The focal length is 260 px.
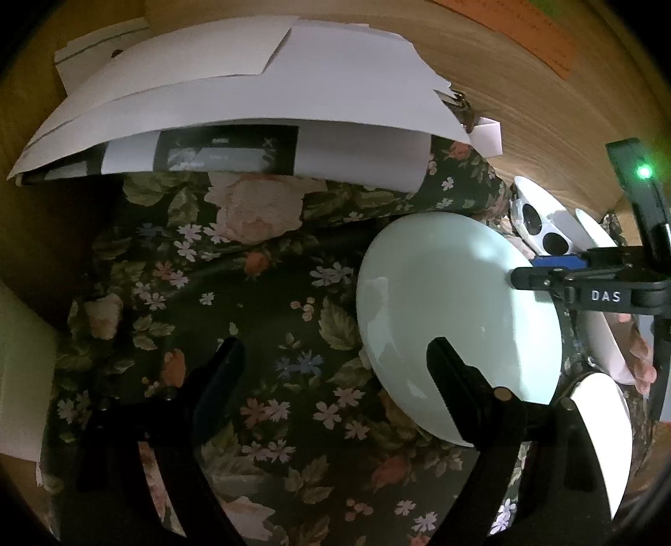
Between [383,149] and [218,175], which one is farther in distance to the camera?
[218,175]

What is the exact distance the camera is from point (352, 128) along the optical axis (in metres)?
0.061

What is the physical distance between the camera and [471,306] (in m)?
0.174

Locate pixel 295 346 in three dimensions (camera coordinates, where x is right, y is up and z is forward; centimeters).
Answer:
(-2.2, -4.2, 13.9)

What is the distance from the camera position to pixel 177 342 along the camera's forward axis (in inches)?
5.05

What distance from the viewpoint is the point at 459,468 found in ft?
0.341

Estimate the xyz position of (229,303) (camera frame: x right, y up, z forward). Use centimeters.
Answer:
(-6.4, -1.9, 14.6)

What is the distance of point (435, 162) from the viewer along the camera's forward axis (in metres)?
0.137

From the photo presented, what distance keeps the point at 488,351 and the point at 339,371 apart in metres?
0.109

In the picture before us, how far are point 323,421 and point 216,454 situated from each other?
0.061 metres

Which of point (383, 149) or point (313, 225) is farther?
point (313, 225)

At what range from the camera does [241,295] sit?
0.493 ft

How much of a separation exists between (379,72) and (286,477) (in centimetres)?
17.5

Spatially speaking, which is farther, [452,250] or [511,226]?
[511,226]

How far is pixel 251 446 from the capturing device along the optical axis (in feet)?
0.339

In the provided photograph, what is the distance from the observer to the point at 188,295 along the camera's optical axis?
14.6 centimetres

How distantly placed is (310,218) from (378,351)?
0.268ft

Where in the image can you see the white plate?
(604,441)
